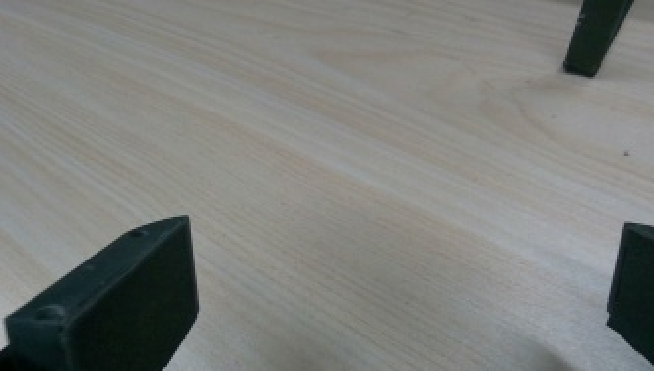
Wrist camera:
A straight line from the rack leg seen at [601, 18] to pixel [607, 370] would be 141 millimeters long.
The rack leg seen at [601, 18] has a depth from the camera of 172 millimeters.
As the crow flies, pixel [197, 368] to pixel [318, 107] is 122 millimeters.
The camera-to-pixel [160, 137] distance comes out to 200 millimeters.
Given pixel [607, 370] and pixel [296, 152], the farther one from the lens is pixel [296, 152].
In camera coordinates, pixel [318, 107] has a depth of 203 millimeters.
